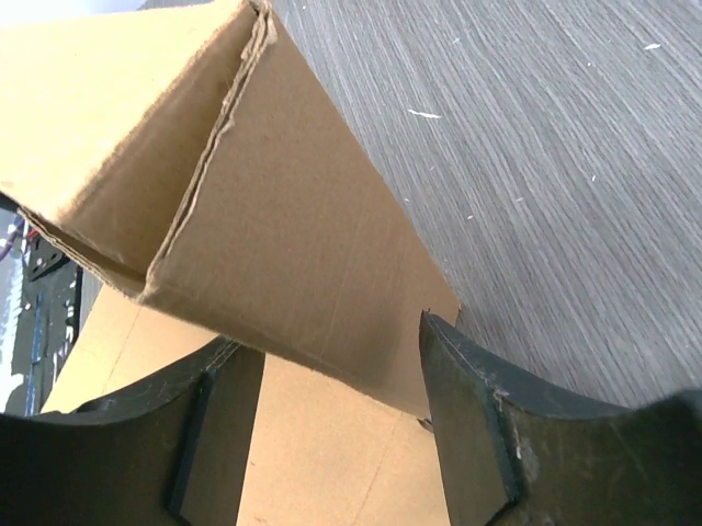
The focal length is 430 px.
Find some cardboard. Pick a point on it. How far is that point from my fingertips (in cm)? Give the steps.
Where the fingertips would meet: pixel (338, 319), depth ~ 14.9 cm
Cardboard: pixel (191, 164), depth ~ 8.0 cm
Forward = object depth - fingertip depth = 8.0 - 14.9 = -6.9 cm
Right of the fingertips ~ -2.7 cm
Down from the fingertips ~ -3.7 cm
Distance = sqrt(forward**2 + right**2 + down**2) = sqrt((-6.9)**2 + (-2.7)**2 + (-3.7)**2) = 8.3 cm
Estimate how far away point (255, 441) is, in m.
0.27
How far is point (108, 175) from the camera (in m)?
0.07
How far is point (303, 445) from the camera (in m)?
0.25
